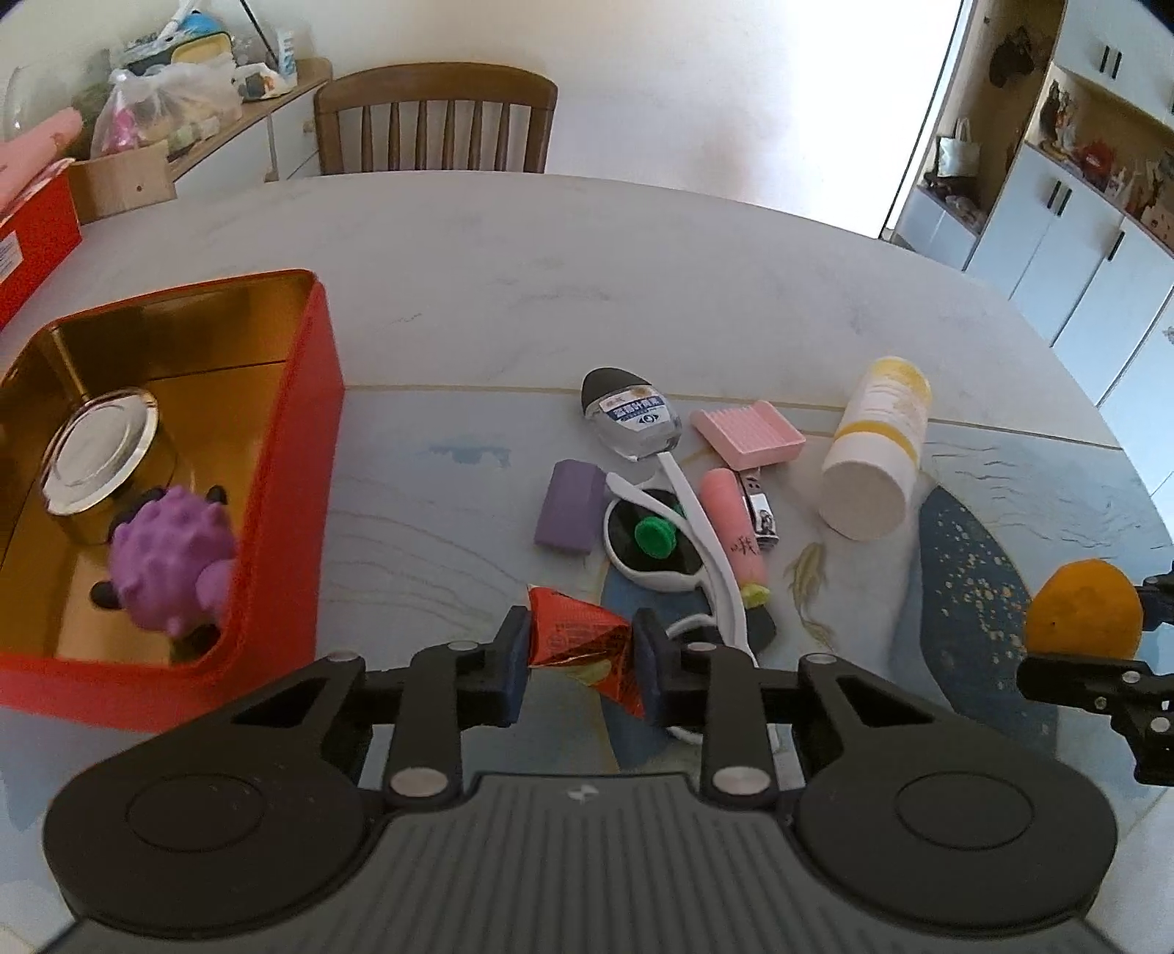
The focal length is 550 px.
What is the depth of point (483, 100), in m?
0.802
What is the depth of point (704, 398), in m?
0.277
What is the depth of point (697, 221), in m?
0.419
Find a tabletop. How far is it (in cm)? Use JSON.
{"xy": [478, 309], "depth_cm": 30.3}
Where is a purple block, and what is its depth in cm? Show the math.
Position in the image: (567, 505)
Edge pixels: (543, 499), (603, 514)
Size in the image = sqrt((603 - 543)**2 + (514 - 499)**2) = 62 px
Real size ~ 2.4 cm
Distance = focal length * real size / size in the image = 550 * 2.4 / 62 = 21.3 cm
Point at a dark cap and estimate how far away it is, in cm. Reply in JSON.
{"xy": [614, 385], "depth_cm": 25.2}
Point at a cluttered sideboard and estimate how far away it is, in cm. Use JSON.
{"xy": [221, 140], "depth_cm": 47.0}
